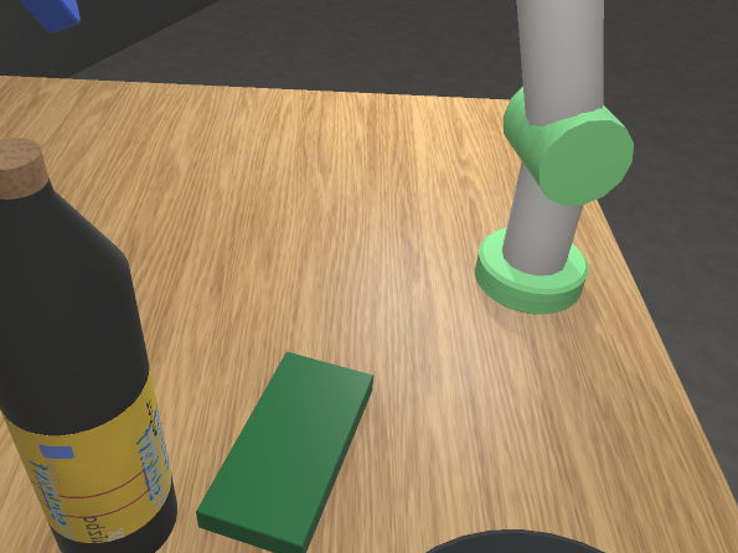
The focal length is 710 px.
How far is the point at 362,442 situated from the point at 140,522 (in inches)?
7.59

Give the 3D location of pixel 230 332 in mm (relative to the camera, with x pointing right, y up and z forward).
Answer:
(-135, -55, 687)

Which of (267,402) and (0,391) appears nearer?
(0,391)

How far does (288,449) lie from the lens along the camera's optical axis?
55.9 cm

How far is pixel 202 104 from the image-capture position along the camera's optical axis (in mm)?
1052

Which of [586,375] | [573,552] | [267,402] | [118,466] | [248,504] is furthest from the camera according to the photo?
[586,375]

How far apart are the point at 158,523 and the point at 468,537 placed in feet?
0.713

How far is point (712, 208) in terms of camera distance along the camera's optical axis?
2.574 m

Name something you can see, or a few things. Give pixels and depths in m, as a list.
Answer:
- box [287,456]: 0.553 m
- bottle [67,363]: 0.366 m

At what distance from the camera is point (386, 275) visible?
76.8cm

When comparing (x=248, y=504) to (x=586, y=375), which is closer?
(x=248, y=504)

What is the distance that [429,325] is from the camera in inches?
28.02

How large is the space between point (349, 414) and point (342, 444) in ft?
0.101

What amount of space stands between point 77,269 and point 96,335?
37mm

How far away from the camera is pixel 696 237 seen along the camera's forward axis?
2.429 m

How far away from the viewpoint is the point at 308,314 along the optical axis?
714 mm

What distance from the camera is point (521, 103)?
665mm

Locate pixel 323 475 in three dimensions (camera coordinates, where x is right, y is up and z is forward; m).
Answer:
(-0.035, -0.153, 0.542)
